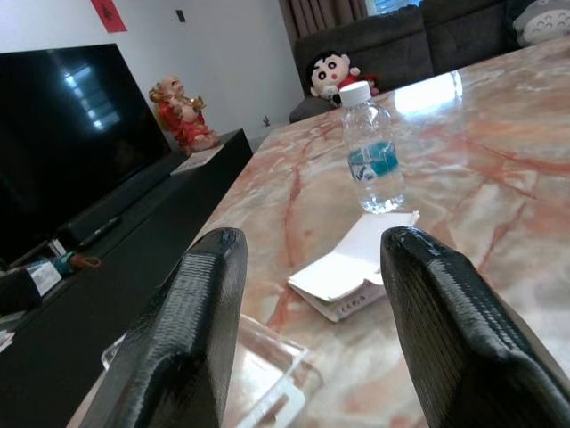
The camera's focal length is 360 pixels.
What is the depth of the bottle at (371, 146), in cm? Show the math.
True size ≈ 4.7 cm
Endpoints: (348, 152), (392, 142)
Apparent size = √((392 − 348)² + (152 − 142)²) = 45 px
Depth = focal length × true size / apparent size = 360 × 4.7 / 45 = 37.6 cm
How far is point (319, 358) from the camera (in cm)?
26.1
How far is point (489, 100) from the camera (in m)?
0.613
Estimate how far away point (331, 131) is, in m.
0.785
